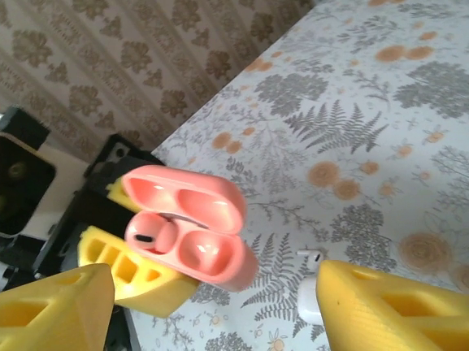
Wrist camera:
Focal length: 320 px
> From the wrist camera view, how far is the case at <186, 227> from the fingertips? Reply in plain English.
The Euclidean distance from the gripper fingertips to the case at <186, 227> is 42 mm.
